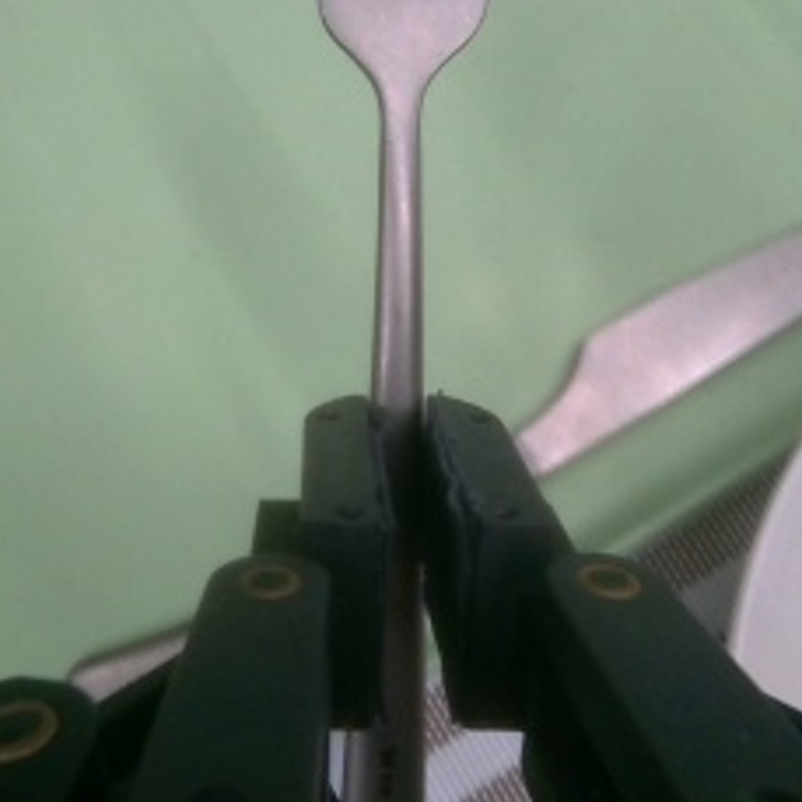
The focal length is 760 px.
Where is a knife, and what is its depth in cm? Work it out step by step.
Pixel: (698, 327)
Edge pixels: (731, 263), (774, 335)
Apparent size = sqrt((774 - 731)**2 + (335 - 263)**2) = 84 px
Actual size ~ 1.9 cm
Distance = focal length * actual size / apparent size = 760 * 1.9 / 84 = 17.2 cm
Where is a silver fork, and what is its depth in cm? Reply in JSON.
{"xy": [397, 26], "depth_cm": 9.6}
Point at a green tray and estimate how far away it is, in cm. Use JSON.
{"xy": [22, 187], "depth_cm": 19.2}
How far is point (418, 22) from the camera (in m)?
0.10
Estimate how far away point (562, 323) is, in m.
0.18
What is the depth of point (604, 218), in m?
0.18
